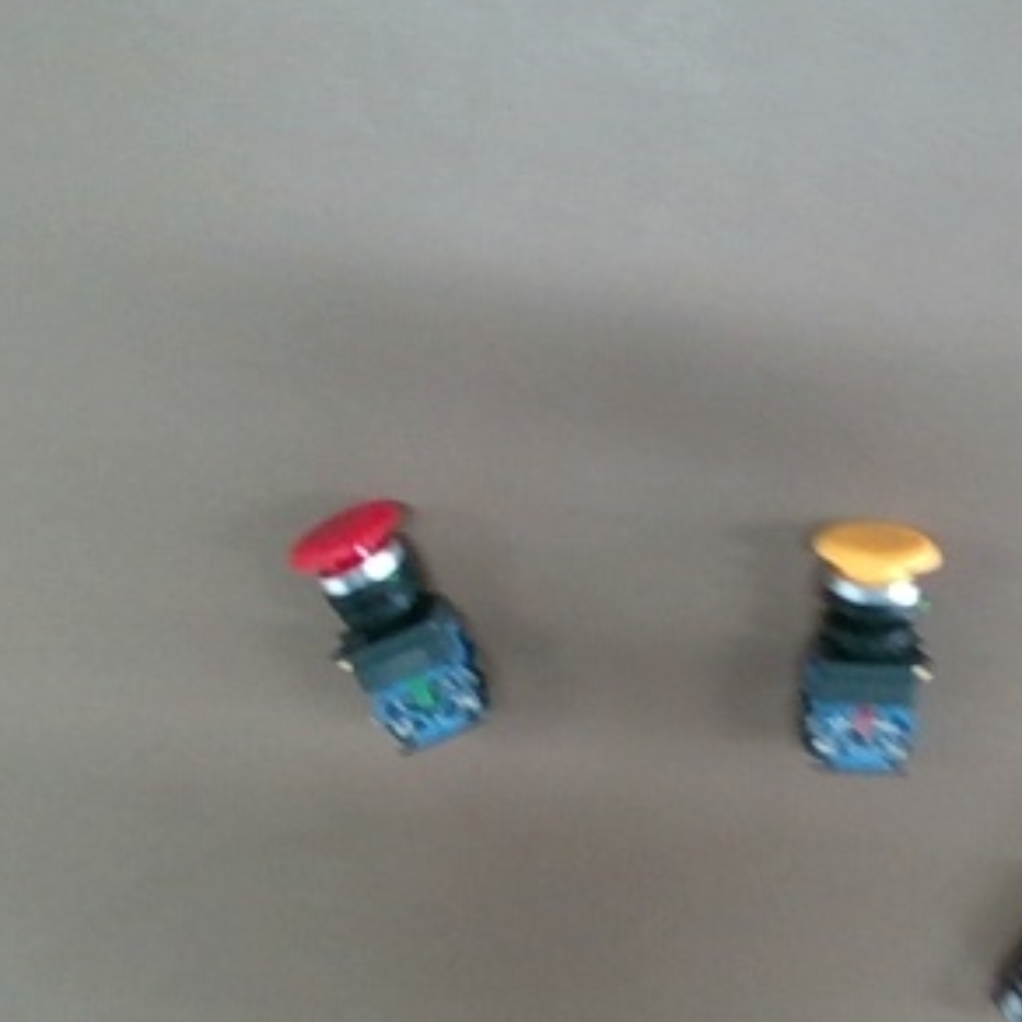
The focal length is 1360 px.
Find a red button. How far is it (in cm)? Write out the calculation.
Location: (365, 526)
Endpoints: (295, 570), (404, 507)
Apparent size = sqrt((404 - 295)^2 + (570 - 507)^2) = 126 px
True size: about 4.0 cm
Depth = focal length * true size / apparent size = 1360 * 4.0 / 126 = 43.2 cm
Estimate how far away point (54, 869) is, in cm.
49.4
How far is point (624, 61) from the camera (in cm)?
40.7
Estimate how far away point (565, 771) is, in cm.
48.6
